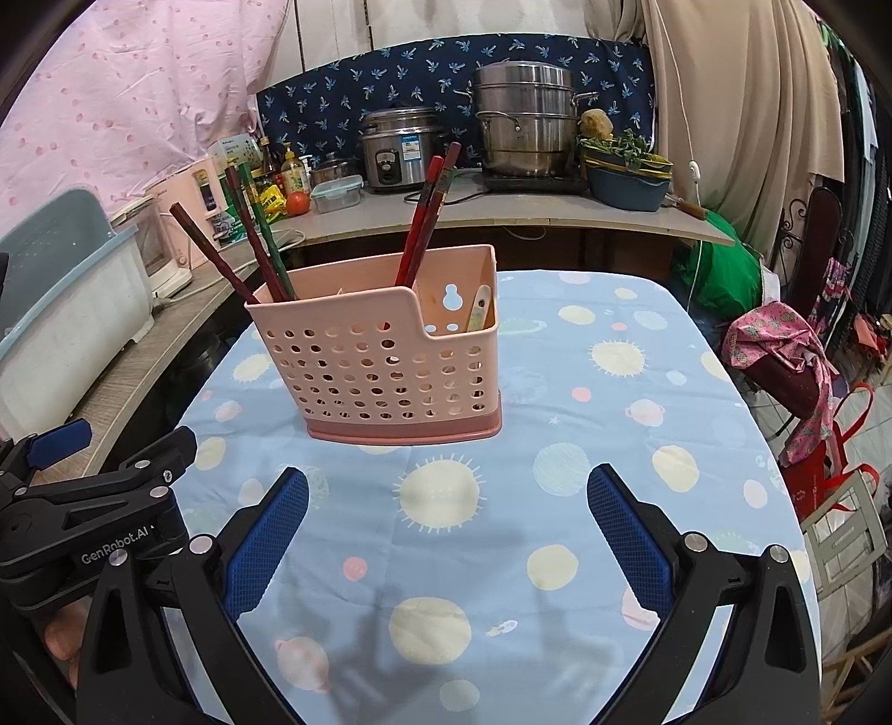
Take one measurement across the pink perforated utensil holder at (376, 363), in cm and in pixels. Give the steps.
Physical size ≈ 15.9 cm
Opposite edges: (368, 257), (385, 444)
Apparent size = √((385 - 368)² + (444 - 257)²) = 188 px
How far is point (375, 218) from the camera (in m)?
0.726
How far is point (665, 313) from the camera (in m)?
0.408
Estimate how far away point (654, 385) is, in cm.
30.9
